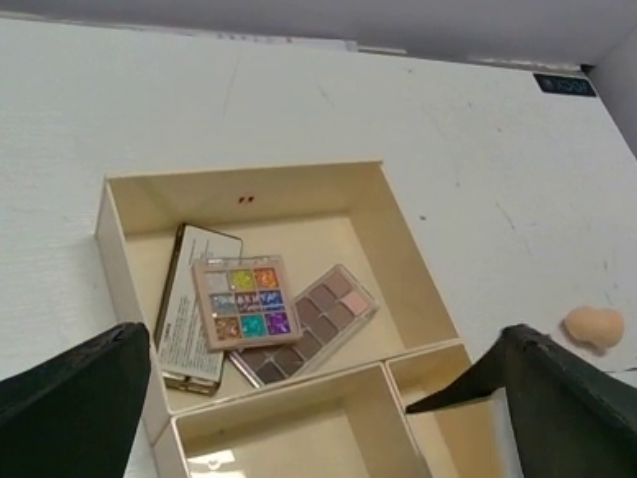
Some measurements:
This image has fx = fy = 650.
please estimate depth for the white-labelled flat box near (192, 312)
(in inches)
About 18.4 inches.
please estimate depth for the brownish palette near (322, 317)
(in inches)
About 20.2 inches.
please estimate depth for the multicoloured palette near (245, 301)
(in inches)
About 18.9 inches.
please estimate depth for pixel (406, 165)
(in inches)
About 25.9 inches.
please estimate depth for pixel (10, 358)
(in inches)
About 16.5 inches.
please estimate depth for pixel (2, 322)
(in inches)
About 16.9 inches.
